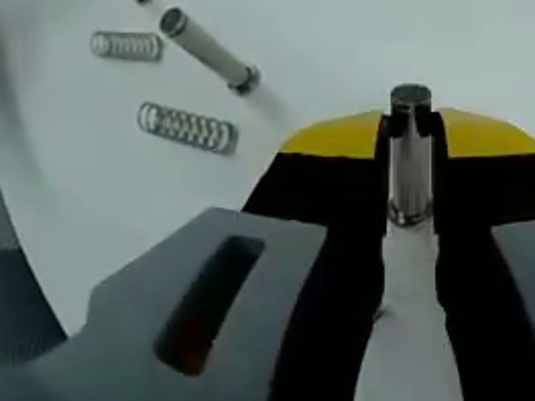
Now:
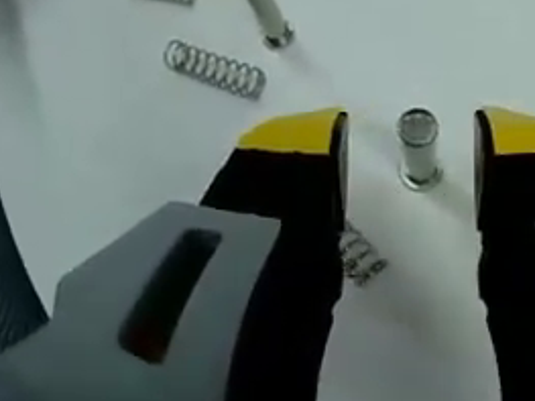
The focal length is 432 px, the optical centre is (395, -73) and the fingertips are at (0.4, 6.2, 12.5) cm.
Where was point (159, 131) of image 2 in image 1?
[150, 195]
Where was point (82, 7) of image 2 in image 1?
[66, 75]
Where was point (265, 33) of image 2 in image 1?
[228, 82]
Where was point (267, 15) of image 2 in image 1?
[222, 66]
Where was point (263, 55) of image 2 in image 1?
[231, 105]
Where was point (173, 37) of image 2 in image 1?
[145, 99]
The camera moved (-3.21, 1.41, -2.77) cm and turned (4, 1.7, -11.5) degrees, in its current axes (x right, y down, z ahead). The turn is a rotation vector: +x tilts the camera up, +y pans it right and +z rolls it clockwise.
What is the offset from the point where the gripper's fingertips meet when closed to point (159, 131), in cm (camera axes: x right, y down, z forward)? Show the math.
Same point in image 1: (150, 195)
Lens distortion: too large to triangulate
Depth: about 16.5 cm
Right of the camera: about -11.1 cm
Down from the camera: about 9.6 cm
From the fingertips = (right, down, depth) - fingertips = (-11.1, 9.6, 16.5) - (0.4, 6.2, 12.5) = (-11.5, 3.4, 4.0) cm
Would closing now pinch that exact spot? no
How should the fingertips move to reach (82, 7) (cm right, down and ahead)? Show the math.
Same point in image 1: (66, 75)
Lens distortion: too large to triangulate
Depth: about 22.2 cm
Right of the camera: about -20.2 cm
Down from the camera: about 5.2 cm
From the fingertips = (right, down, depth) - fingertips = (-20.2, 5.2, 22.2) - (0.4, 6.2, 12.5) = (-20.6, -1.0, 9.7) cm
Would closing now pinch that exact spot? no
